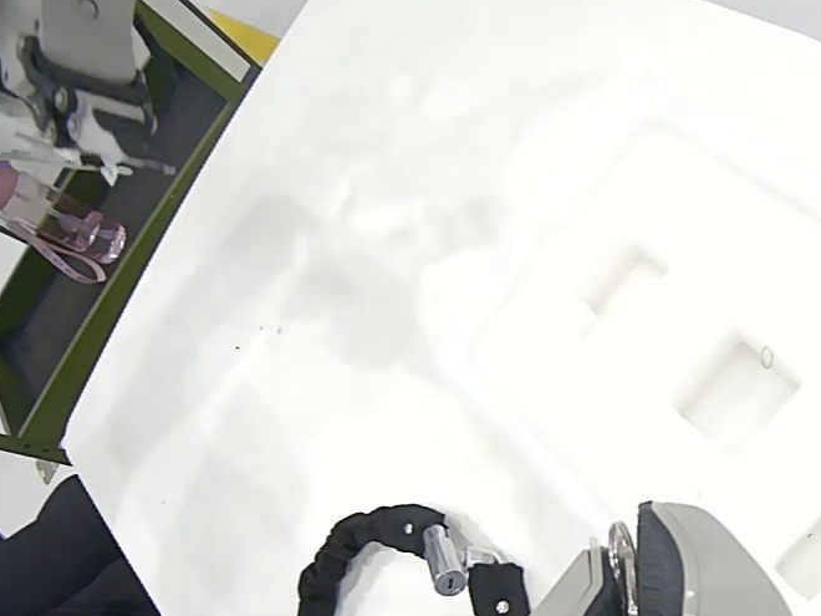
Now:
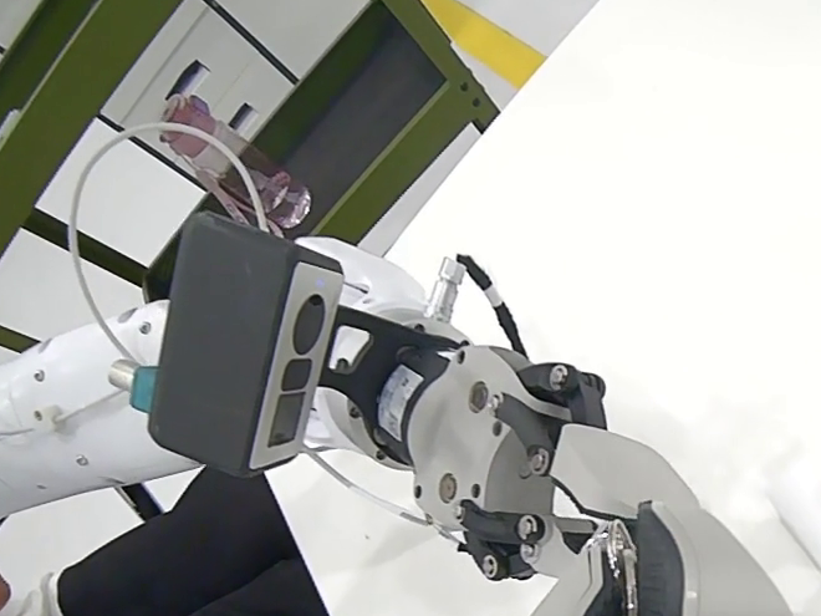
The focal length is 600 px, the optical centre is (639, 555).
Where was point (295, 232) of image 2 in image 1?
[114, 266]
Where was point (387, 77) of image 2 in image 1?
[183, 112]
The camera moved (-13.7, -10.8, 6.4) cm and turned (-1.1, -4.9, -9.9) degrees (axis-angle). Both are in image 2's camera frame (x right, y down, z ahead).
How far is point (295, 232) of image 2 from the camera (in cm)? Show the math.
Match in image 1: (114, 266)
Lens distortion: too large to triangulate
Depth by eye ~ 96.1 cm
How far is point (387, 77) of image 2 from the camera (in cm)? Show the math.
Match in image 1: (183, 112)
Lens distortion: too large to triangulate
Depth by eye ~ 93.1 cm
